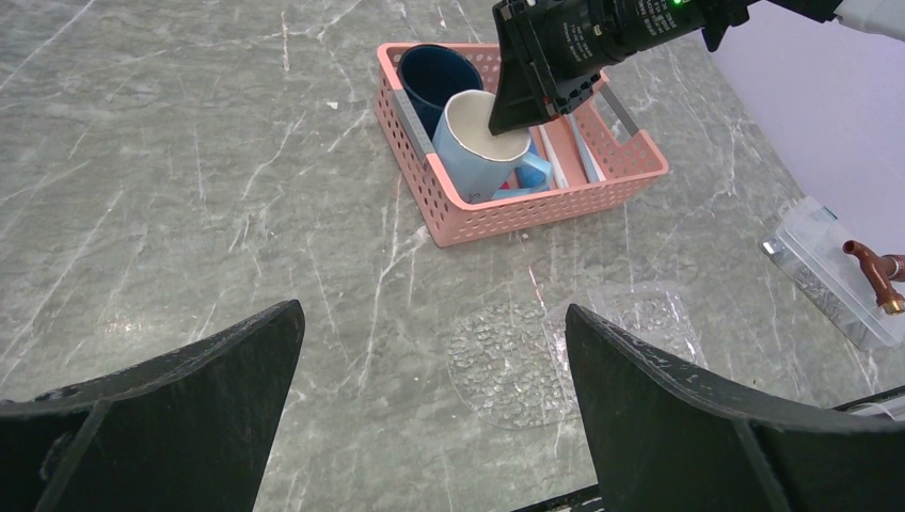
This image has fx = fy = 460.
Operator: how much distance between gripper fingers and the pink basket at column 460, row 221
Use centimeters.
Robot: The pink basket is 27.6 cm away.
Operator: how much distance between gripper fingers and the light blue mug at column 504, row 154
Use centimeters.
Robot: The light blue mug at column 504, row 154 is 31.0 cm away.
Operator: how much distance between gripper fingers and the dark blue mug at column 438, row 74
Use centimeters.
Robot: The dark blue mug at column 438, row 74 is 41.1 cm away.
